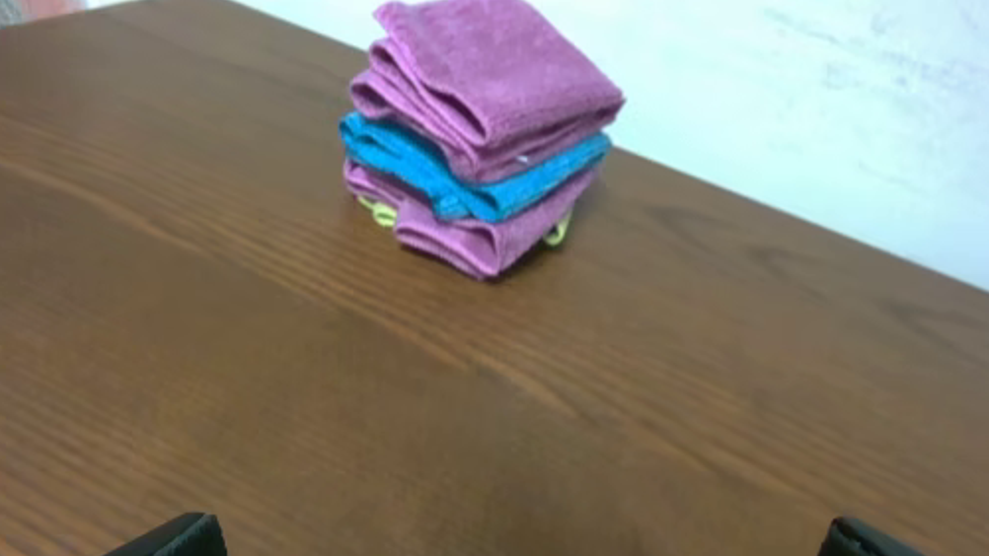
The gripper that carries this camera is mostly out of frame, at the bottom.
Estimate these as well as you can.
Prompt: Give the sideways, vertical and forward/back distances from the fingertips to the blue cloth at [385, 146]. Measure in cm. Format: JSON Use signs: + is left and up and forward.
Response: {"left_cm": 7, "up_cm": 0, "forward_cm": 30}

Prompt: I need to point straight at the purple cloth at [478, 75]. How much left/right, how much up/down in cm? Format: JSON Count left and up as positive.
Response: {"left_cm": 2, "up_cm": 4}

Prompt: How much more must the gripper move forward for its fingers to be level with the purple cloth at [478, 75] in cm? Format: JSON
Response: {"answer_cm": 31}

